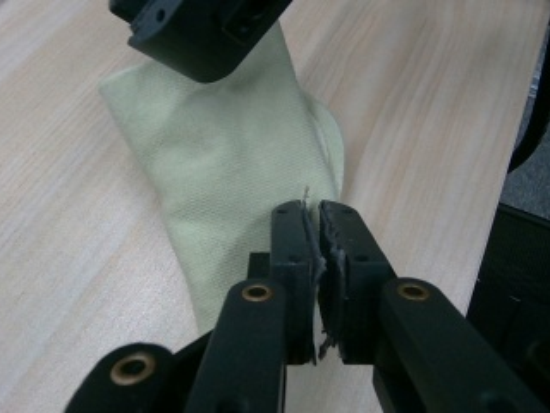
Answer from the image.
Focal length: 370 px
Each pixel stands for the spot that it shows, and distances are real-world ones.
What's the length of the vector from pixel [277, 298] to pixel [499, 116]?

13.2 centimetres

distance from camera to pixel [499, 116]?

14.7 centimetres

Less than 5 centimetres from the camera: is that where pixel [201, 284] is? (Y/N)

N

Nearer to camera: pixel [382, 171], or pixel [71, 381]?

pixel [71, 381]

